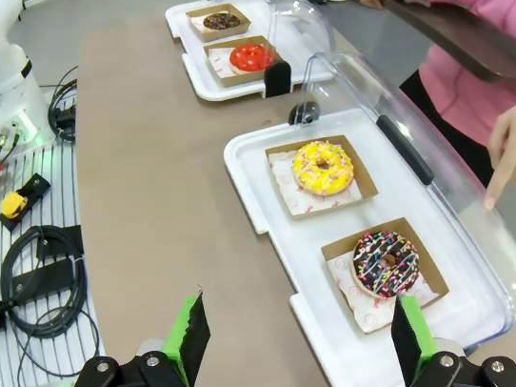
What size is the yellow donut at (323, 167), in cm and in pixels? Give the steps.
Actual size ≈ 9.3 cm
Edge pixels: (293, 168), (352, 168)
Size in pixels = 352 - 293 = 59 px
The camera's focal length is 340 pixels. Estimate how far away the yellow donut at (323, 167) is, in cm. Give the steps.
Depth = focal length * actual size / size in pixels = 340 * 9.3 / 59 = 53.6 cm
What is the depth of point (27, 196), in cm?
62.3
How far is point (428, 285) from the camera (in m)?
0.459
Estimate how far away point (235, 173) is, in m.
0.516
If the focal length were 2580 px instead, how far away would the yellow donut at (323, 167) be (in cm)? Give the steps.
Depth = focal length * actual size / size in pixels = 2580 * 9.3 / 59 = 406.7 cm
